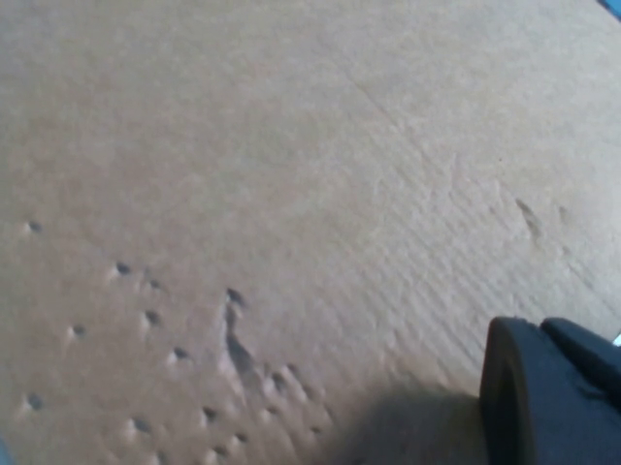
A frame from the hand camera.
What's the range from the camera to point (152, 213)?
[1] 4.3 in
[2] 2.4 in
1
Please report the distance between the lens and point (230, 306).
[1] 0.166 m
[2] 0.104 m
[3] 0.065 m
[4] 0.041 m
2
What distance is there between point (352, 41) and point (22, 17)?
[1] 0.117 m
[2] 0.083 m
2
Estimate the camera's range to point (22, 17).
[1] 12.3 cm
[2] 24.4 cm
1
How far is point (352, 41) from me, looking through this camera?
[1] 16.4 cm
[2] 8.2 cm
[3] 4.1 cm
1
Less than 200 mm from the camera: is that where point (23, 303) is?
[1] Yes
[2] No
1
